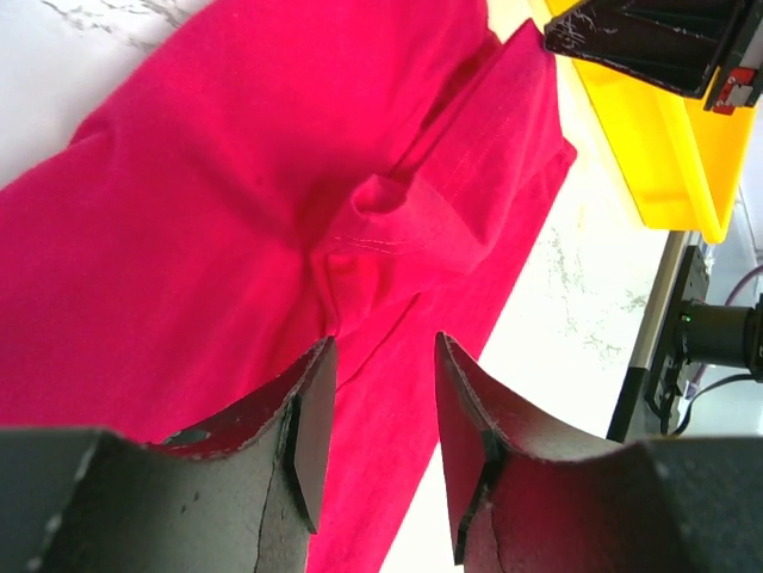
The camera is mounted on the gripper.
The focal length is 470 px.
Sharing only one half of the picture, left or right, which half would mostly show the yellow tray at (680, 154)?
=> right
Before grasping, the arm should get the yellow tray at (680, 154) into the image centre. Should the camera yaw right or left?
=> right
